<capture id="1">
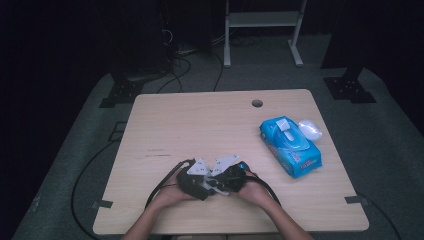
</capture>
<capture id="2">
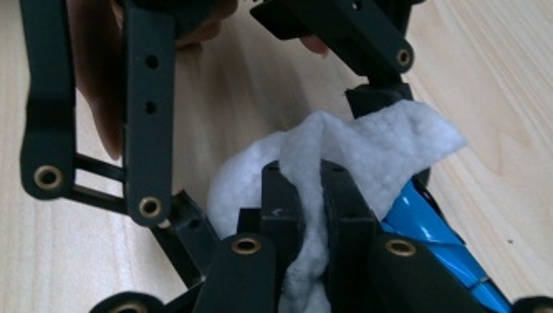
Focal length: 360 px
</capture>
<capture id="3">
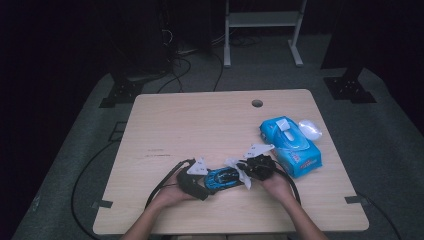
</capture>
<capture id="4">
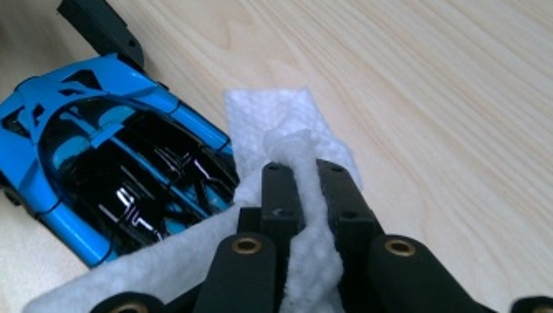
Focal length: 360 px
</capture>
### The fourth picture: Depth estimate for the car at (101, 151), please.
11.7cm

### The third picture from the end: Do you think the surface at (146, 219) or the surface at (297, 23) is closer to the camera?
The surface at (146, 219)

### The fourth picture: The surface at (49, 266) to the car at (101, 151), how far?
4.7cm

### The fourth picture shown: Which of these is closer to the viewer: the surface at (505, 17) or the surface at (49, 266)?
The surface at (49, 266)

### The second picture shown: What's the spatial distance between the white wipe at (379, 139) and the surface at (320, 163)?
1.8cm

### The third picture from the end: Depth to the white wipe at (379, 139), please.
9.5cm

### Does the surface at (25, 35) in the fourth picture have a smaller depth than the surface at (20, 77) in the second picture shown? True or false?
False

